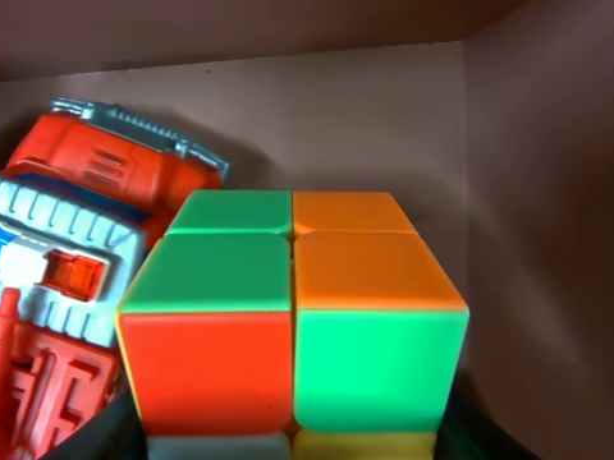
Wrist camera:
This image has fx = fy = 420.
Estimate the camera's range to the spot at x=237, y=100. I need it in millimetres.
149 millimetres.
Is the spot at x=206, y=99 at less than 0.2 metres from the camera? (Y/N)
Y.
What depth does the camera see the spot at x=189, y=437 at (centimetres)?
6.5 centimetres.
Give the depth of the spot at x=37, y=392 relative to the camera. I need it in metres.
0.099 metres.
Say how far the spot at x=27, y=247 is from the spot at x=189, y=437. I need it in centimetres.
6.6 centimetres.
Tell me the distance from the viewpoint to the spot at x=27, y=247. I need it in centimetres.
9.8 centimetres.
